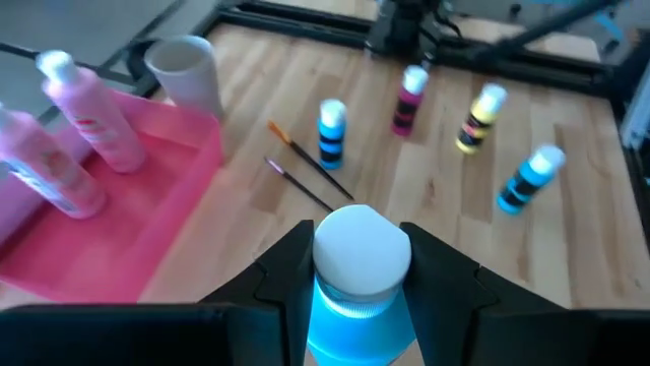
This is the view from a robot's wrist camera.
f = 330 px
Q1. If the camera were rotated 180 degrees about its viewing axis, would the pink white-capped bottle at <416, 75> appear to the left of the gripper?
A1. Yes

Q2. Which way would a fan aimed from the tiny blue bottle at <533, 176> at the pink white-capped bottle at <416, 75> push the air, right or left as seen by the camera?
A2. Left

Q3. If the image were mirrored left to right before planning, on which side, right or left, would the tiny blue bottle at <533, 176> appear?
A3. Left

